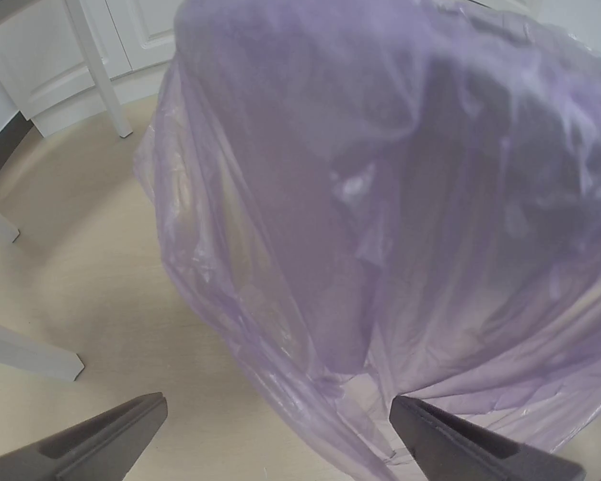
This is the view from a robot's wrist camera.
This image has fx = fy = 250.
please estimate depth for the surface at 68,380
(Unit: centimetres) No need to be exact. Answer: About 18 cm
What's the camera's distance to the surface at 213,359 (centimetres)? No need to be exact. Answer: About 22 cm
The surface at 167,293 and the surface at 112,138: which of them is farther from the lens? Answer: The surface at 112,138
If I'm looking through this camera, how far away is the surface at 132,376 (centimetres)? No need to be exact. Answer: About 20 cm
